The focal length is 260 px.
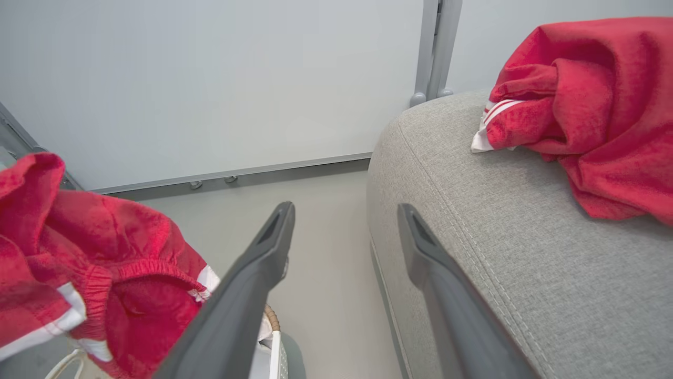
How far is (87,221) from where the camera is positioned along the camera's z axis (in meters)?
0.19

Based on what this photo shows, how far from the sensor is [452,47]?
58.0 cm

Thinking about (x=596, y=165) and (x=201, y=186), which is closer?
(x=596, y=165)

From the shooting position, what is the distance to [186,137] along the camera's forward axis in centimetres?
65.1

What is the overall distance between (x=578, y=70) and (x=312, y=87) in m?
0.51

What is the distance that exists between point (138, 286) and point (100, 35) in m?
0.55

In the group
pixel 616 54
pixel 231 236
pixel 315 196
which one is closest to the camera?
pixel 616 54

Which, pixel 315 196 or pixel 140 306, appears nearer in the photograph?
pixel 140 306

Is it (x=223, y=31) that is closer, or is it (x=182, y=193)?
(x=223, y=31)

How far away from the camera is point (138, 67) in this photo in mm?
529

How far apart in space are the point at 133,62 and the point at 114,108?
13.3 cm

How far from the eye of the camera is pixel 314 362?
0.44 m

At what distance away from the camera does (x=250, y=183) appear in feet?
2.66

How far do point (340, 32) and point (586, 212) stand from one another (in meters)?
0.52

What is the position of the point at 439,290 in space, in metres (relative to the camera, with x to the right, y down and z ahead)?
(0.028, 0.028, 0.070)

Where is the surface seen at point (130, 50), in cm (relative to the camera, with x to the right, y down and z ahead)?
(-42.0, -28.2, 50.7)

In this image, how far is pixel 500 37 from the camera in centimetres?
57.1

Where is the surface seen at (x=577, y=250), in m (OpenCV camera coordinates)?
(0.169, 0.043, 0.173)

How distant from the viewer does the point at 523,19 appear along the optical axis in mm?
548

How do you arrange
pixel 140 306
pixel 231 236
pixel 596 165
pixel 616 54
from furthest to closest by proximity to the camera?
pixel 231 236 > pixel 140 306 > pixel 596 165 > pixel 616 54

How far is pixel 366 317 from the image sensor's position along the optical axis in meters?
0.49

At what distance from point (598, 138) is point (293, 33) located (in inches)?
20.80

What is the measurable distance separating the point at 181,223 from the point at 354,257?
49.2 centimetres
